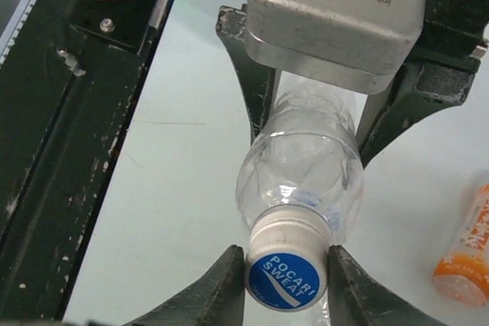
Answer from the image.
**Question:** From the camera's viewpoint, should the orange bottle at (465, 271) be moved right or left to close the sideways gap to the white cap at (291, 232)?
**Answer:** Left.

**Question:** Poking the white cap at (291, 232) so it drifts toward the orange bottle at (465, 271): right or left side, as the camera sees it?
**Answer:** Left.

